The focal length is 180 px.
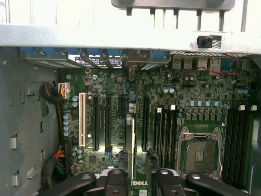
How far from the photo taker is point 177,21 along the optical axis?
308 mm

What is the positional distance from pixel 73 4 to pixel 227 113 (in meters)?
0.317

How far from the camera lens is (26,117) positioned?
19.7 centimetres

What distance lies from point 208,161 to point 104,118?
0.195 m

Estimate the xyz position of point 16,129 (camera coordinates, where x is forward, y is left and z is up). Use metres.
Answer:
(0.177, 0.115, -0.031)

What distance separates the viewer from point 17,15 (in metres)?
0.298

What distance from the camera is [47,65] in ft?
0.763

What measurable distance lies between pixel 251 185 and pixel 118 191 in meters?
0.330

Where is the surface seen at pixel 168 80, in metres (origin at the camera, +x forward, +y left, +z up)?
(0.294, -0.062, 0.029)

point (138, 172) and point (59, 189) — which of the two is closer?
point (59, 189)

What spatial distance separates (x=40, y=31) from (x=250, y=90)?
32.0cm

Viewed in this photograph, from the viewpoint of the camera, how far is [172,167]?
303mm

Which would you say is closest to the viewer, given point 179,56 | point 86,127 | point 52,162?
point 52,162

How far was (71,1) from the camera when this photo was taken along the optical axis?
0.299 m

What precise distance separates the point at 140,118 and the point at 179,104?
0.223 ft

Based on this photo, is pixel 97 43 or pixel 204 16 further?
pixel 204 16

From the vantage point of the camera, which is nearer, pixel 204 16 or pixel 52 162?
pixel 52 162

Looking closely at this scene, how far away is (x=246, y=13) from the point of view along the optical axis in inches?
12.18

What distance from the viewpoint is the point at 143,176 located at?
1.004 feet

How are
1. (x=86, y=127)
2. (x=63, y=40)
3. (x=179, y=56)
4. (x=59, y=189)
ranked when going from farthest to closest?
(x=86, y=127)
(x=179, y=56)
(x=63, y=40)
(x=59, y=189)

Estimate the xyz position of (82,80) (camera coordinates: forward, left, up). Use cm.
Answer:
(28.8, 7.8, 2.7)

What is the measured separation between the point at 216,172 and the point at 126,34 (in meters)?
0.290

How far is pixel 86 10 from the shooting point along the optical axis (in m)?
0.301
